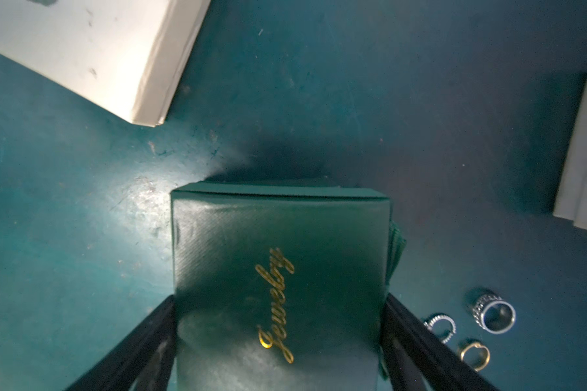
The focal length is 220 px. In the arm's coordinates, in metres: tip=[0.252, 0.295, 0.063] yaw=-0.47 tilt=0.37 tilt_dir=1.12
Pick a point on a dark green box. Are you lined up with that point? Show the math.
Dark green box: pixel (279, 257)
Spot straight below the gripper: (284, 316)
Offset right in the image ≈ -0.003 m
Offset up in the image ≈ 0.028 m
Image right, in the arm's axes = (cos(yaw), sin(yaw)) = (cos(-0.47), sin(-0.47)) = (0.892, -0.453)
Image up, in the arm's axes = (-sin(yaw), cos(yaw)) = (0.453, 0.892)
Move = offset right * image right + offset up * image up = -0.003 * (0.892, -0.453) + 0.028 * (0.453, 0.892) = (0.010, 0.026) m
Goal = tip + move = (0.252, 0.295) + (0.010, 0.026) = (0.262, 0.321) m
Length of the move = sqrt(0.010^2 + 0.026^2) = 0.028 m
Lined up (within 0.02 m)? 0.028 >= 0.02, so no
